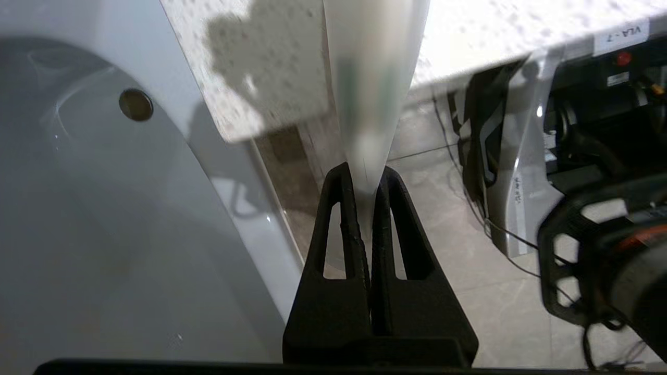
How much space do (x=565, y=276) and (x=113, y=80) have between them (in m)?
0.919

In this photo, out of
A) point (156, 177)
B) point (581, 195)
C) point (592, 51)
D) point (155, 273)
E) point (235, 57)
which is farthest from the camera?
point (155, 273)

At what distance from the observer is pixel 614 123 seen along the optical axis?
784 millimetres

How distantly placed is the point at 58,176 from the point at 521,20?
1086mm

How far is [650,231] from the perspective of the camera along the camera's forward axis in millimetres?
256

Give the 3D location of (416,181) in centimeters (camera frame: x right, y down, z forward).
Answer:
(26.5, -3.4, 112.6)

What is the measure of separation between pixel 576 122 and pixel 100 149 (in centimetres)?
117.1

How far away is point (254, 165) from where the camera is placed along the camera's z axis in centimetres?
44.3

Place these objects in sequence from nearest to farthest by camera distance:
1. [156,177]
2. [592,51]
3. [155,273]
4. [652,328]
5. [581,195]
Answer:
[652,328]
[581,195]
[592,51]
[156,177]
[155,273]

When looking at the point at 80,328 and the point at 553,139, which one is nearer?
the point at 553,139

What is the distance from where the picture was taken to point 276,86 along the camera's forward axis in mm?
173

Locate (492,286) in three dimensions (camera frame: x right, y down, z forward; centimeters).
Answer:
(59.2, 35.8, 128.1)

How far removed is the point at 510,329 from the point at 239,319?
3.501 ft

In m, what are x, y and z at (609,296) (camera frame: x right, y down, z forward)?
(0.215, 0.083, 0.265)

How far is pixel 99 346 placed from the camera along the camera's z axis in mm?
1121

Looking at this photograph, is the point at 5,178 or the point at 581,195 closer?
the point at 581,195

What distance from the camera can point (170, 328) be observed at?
1.129 meters

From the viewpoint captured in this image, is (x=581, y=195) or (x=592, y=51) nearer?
(x=581, y=195)

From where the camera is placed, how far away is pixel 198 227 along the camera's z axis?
0.950 metres

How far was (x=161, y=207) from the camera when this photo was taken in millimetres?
922

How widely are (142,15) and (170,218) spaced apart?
681 mm

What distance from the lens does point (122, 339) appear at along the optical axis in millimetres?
1136

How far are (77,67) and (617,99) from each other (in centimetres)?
123.2
